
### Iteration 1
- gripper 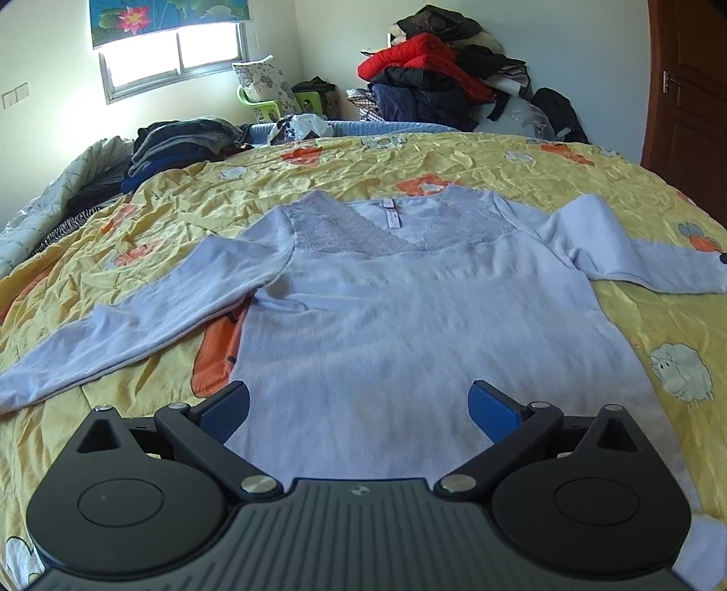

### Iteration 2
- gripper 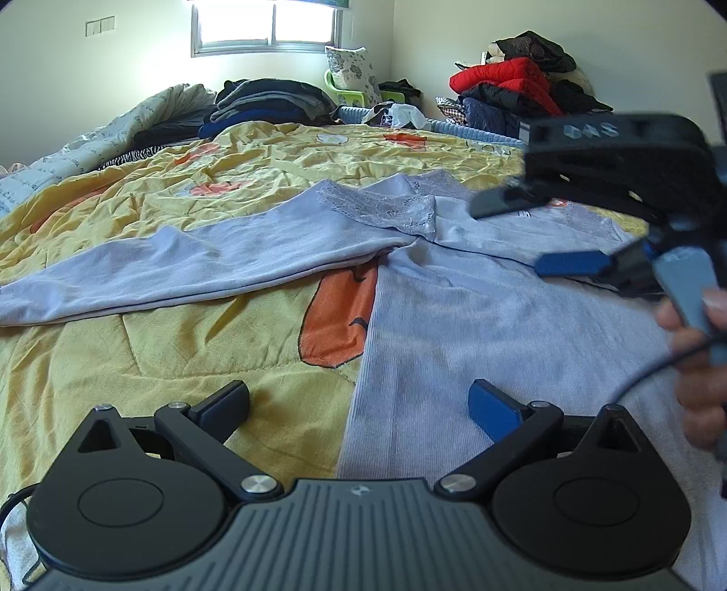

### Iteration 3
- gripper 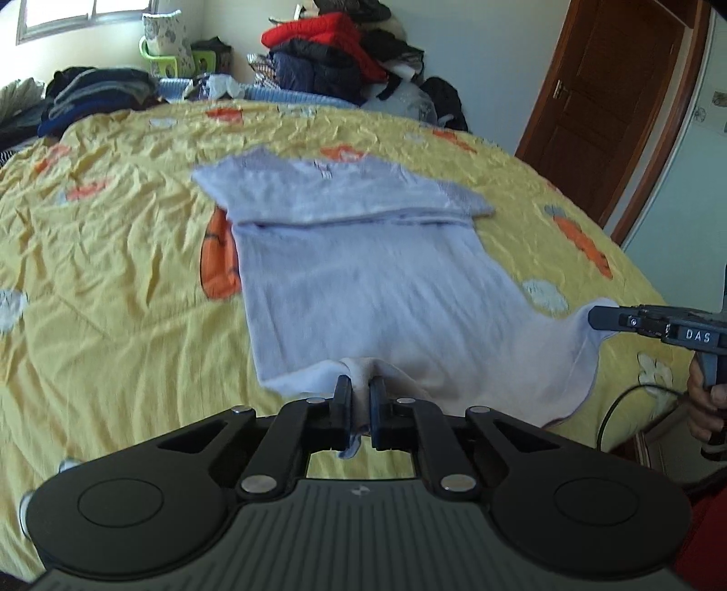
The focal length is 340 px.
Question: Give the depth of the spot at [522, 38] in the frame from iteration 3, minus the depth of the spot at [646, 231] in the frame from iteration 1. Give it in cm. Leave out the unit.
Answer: 116.9

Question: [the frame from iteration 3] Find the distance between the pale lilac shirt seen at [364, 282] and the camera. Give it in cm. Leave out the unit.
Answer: 31.1

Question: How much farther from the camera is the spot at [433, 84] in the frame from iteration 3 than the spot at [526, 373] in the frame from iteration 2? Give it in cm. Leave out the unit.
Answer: 165.6

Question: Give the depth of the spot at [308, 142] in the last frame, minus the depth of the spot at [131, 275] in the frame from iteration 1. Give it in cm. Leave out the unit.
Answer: 21.7

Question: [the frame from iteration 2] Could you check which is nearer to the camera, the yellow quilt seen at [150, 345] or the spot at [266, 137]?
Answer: yellow quilt seen at [150, 345]

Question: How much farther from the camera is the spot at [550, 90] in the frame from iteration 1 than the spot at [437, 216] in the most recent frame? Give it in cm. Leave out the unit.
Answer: 104.8

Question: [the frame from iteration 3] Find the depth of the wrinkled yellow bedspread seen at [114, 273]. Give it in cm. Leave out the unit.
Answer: 24.8

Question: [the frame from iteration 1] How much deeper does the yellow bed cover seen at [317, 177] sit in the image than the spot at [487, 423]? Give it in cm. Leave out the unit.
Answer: 41.4

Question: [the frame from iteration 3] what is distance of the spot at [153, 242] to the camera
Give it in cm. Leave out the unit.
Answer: 28.8

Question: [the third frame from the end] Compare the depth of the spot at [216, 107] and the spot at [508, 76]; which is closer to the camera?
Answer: spot at [508, 76]

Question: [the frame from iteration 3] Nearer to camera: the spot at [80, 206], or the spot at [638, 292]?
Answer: spot at [80, 206]

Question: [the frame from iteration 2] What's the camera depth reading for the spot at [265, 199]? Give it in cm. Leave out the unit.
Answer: 31.0

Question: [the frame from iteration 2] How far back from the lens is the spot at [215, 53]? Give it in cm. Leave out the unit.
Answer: 152.8

